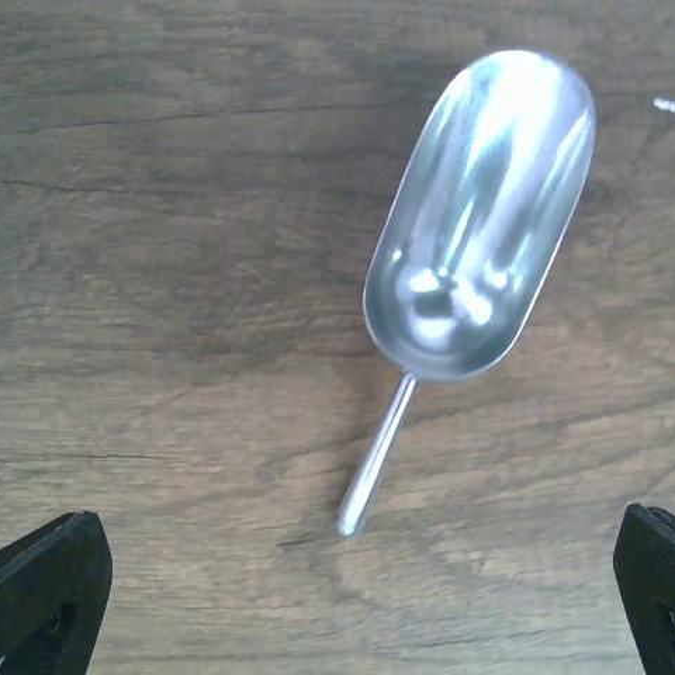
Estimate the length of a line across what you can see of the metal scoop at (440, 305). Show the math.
True span ≈ 18.2 cm
Endpoints: (343, 536), (546, 56)
Span in pixels = √((546 − 343)² + (536 − 56)²) = 521 px
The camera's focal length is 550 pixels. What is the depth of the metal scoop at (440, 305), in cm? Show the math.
Depth = focal length × true span ÷ span in pixels = 550 × 18.2 ÷ 521 = 19.2 cm
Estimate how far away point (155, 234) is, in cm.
23.9
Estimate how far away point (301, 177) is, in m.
0.24
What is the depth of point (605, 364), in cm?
22.6
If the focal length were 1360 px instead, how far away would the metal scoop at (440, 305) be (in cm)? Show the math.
Depth = focal length × true span ÷ span in pixels = 1360 × 18.2 ÷ 521 = 47.5 cm
